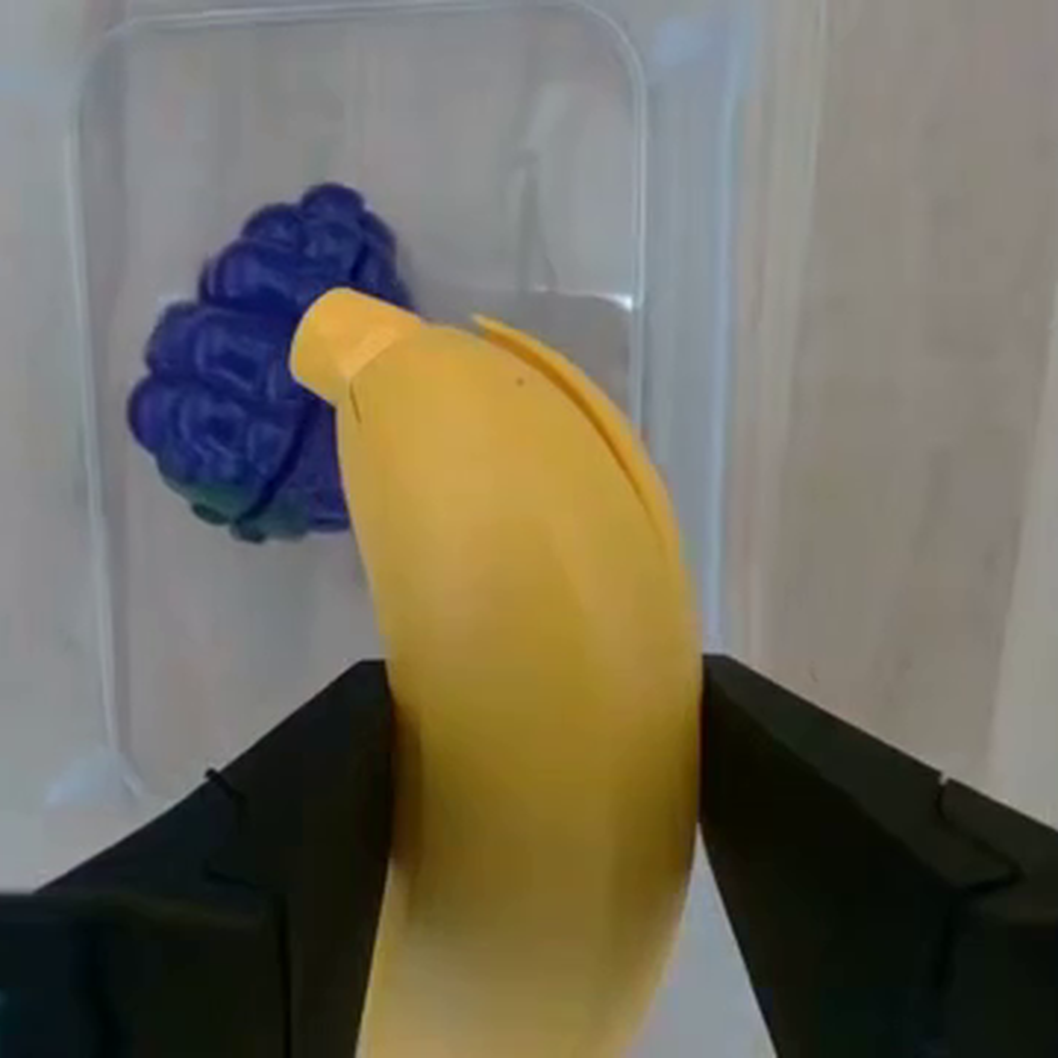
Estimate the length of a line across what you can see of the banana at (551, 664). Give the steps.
Actual size ≈ 2.9 cm
Opposite edges: (391, 682), (697, 649)
Size in pixels = sqrt((697 - 391)^2 + (682 - 649)^2) = 308 px
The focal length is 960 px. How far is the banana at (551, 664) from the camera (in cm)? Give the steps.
Depth = focal length * actual size / size in pixels = 960 * 2.9 / 308 = 9.0 cm
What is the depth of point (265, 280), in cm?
15.7
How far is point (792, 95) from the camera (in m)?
0.181
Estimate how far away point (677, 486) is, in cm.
19.6
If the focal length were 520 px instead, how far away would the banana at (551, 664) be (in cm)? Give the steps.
Depth = focal length * actual size / size in pixels = 520 * 2.9 / 308 = 4.9 cm
